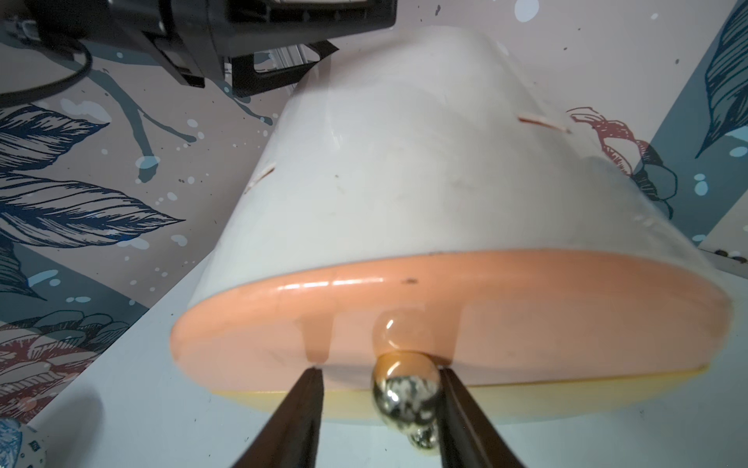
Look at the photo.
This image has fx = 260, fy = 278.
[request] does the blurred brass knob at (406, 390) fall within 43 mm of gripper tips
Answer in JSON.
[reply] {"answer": true}
